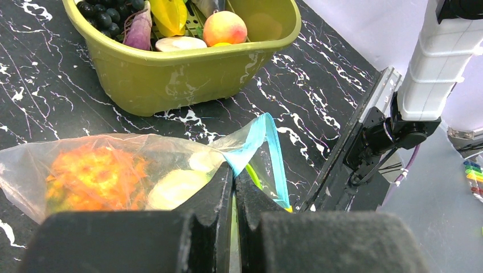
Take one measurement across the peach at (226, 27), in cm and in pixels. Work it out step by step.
Physical size: about 6.9 cm
Endpoints: (203, 30), (245, 25)
Apparent size = sqrt((245 - 203)^2 + (30 - 25)^2) = 42 px
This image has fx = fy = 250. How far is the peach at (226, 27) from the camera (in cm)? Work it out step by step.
Distance = focal length * physical size / apparent size = 250 * 6.9 / 42 = 41.1 cm
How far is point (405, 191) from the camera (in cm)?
52.9
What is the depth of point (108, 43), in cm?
21.2
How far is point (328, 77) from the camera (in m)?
0.58
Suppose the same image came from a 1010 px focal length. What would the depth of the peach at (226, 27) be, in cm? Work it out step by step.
Distance = focal length * physical size / apparent size = 1010 * 6.9 / 42 = 165.9 cm
